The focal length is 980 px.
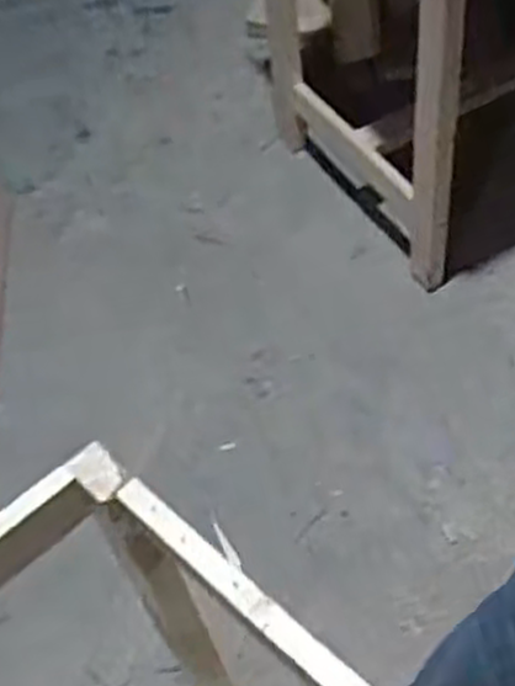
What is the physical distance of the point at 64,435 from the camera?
1.736 meters

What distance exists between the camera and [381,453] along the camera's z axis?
5.566 ft

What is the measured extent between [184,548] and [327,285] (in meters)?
1.244

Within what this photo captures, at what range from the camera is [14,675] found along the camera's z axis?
149.5 centimetres

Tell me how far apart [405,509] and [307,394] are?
11.60 inches

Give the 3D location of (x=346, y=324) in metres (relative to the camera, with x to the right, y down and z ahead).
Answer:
(0.173, -0.033, 1.881)

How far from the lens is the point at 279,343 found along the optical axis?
73.34 inches

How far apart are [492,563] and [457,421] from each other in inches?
11.67

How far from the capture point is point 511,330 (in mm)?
1802

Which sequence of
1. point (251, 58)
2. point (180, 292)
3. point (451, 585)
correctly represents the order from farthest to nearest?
point (251, 58), point (180, 292), point (451, 585)

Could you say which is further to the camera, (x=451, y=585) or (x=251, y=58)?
(x=251, y=58)

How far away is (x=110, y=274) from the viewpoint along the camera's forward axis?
1.949 meters

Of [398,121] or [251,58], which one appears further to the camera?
[251,58]

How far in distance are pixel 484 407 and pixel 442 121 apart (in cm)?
50.4

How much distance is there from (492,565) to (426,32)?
0.818 meters

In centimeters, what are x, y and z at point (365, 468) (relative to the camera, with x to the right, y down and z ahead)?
(18.8, 21.9, 167.8)

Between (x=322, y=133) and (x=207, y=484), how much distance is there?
0.869 metres

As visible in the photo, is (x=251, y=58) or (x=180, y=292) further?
(x=251, y=58)

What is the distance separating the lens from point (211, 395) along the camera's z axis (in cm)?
179.9

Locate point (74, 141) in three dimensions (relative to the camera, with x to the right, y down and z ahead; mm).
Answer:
(-386, -427, 2195)

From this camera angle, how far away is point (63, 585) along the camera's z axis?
5.188ft

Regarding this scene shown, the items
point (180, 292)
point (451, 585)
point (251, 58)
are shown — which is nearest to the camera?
point (451, 585)

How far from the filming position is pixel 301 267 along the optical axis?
2027mm
